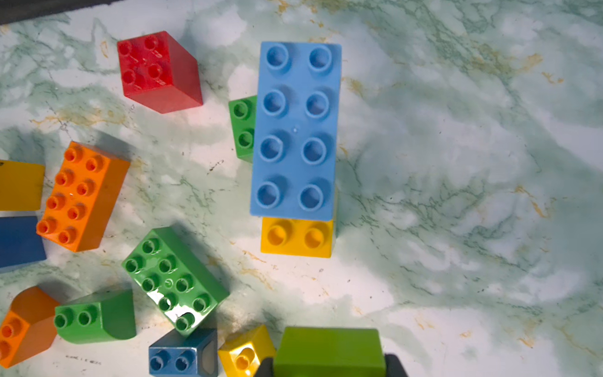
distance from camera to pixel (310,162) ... 0.115 m
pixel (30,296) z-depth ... 0.225 m
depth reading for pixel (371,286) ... 0.204 m
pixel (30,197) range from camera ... 0.232 m
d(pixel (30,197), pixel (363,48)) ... 0.257 m
